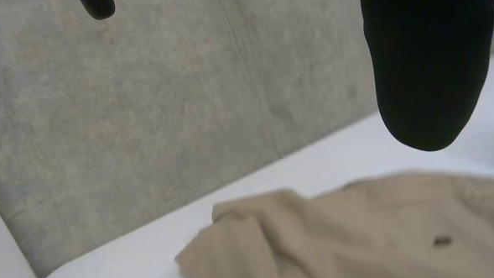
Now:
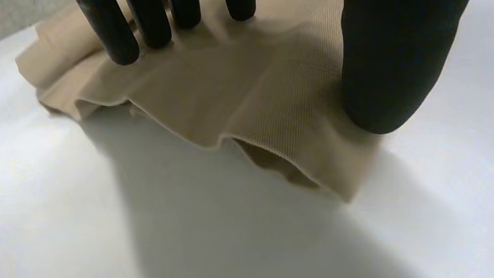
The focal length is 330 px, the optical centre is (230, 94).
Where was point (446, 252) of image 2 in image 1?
out of view
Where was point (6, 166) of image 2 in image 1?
out of view
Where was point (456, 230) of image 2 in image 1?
out of view
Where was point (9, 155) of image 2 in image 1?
out of view
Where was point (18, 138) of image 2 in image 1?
out of view
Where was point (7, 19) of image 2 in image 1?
[177, 196]
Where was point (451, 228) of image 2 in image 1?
out of view
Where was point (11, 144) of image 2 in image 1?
out of view
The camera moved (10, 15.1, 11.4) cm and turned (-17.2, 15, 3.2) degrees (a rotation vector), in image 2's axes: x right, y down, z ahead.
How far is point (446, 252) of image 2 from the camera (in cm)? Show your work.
In image 1: out of view, so can't triangulate
Depth ≈ 18.0 cm
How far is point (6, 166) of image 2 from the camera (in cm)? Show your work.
In image 1: out of view, so can't triangulate
Depth ≈ 28.0 cm
